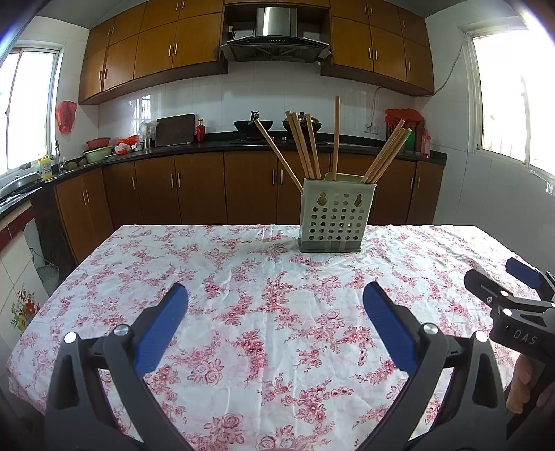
Estimate the camera's range to pixel x=169, y=96. Tell me briefly.
About 1.63 meters from the camera.
closer one? pixel x=225, y=117 / pixel x=318, y=50
Tell me briefly.
Going with pixel x=318, y=50.
Quick check: how far is pixel x=393, y=79 from pixel x=316, y=221? Tell me briefly.
Estimated: 1.90 meters.
Estimate depth: pixel x=316, y=221. Tell me briefly.
Somewhere near 0.38 meters.
So how far away from us is pixel x=393, y=79 in this picture? Tell me briefly.
1.35 meters.
